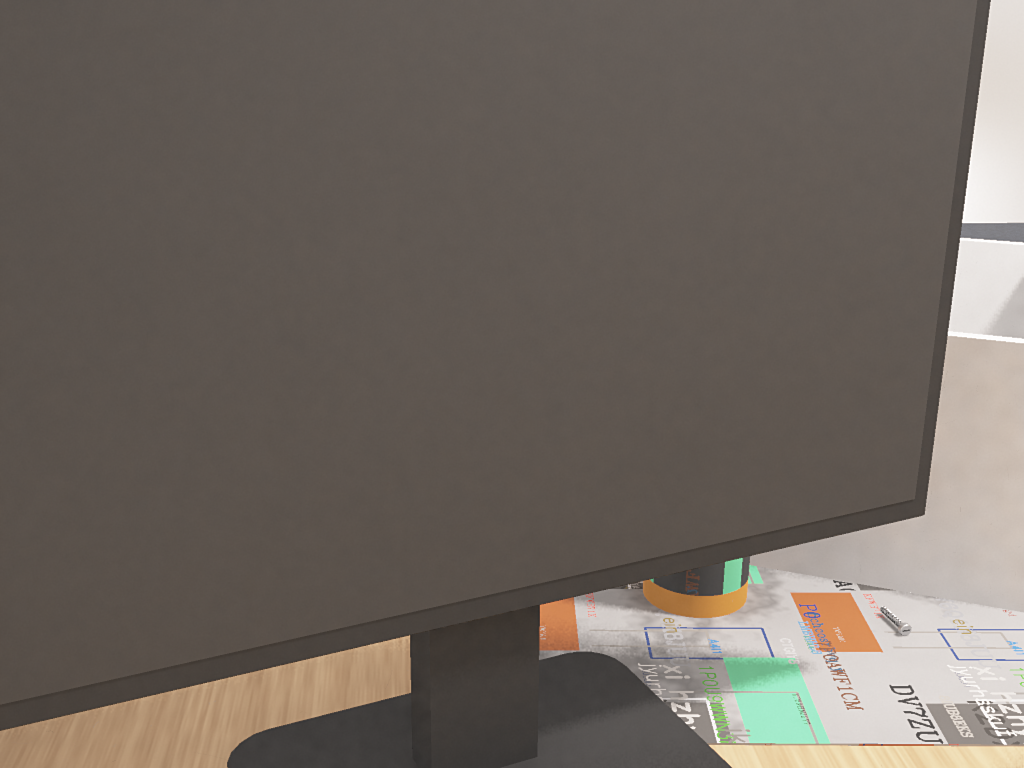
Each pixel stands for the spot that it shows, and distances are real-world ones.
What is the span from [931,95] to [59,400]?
0.40m

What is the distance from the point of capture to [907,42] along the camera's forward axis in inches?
21.37

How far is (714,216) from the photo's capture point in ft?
1.72

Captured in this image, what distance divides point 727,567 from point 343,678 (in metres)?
0.23

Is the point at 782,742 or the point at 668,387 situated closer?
the point at 668,387

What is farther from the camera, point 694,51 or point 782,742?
point 782,742

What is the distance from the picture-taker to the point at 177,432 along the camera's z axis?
1.471ft

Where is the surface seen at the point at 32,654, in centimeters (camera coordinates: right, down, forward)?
(-17.8, 10.0, 44.9)

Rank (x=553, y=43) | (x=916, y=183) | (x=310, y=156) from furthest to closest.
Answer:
1. (x=916, y=183)
2. (x=553, y=43)
3. (x=310, y=156)

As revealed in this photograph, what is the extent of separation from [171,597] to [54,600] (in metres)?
0.04

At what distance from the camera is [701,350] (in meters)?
0.54

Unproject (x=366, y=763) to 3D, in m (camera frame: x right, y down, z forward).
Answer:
(-0.070, 0.182, 0.579)

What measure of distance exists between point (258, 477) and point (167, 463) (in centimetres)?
3.6

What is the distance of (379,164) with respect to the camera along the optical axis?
1.482 ft

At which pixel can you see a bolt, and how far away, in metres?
[901,626], 0.713 metres

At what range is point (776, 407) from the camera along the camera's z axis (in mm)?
573

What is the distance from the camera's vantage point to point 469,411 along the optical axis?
50.0cm

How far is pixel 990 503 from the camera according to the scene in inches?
28.74
